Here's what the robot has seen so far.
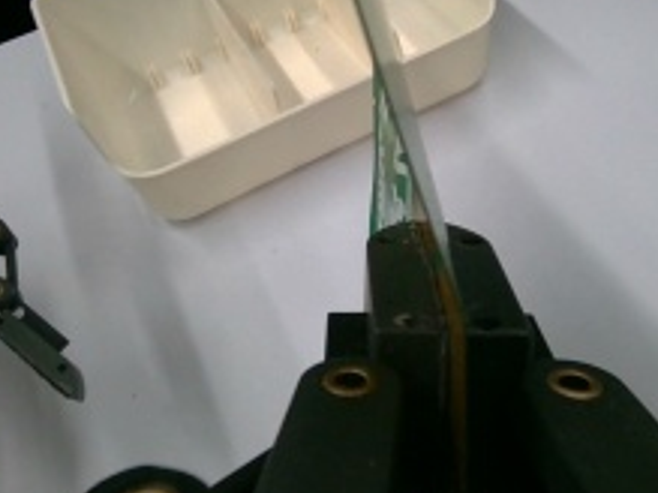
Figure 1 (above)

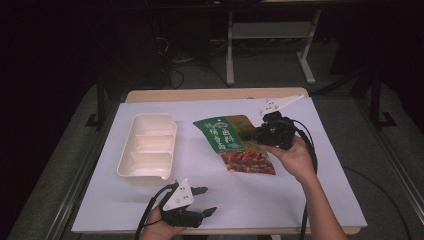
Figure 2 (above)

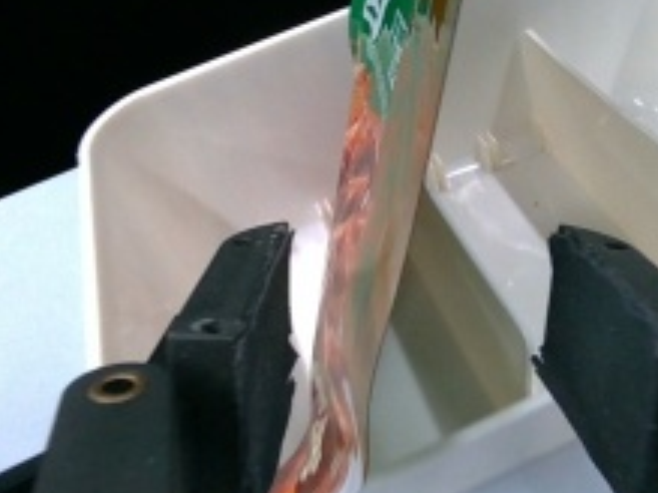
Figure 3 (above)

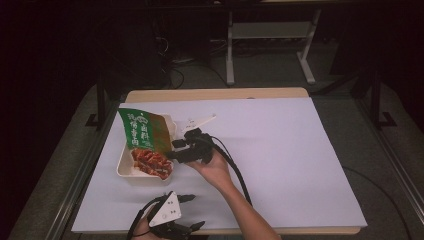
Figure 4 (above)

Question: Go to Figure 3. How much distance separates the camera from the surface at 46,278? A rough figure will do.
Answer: 32 cm

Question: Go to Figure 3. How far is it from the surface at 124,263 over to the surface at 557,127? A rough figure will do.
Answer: 17 cm

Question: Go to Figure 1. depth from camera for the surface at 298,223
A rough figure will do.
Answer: 35 cm

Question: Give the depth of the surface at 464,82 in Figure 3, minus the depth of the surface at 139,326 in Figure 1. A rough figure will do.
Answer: -7 cm

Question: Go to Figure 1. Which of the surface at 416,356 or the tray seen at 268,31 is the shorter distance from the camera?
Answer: the surface at 416,356

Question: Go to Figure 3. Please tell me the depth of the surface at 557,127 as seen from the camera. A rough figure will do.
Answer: 26 cm

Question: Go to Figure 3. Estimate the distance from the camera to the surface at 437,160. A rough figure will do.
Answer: 28 cm

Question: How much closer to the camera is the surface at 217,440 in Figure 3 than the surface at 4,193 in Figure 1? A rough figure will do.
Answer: 34 cm

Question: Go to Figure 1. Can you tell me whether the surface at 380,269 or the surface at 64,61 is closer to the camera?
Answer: the surface at 380,269

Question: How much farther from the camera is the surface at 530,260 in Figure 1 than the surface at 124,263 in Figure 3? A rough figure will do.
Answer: 11 cm

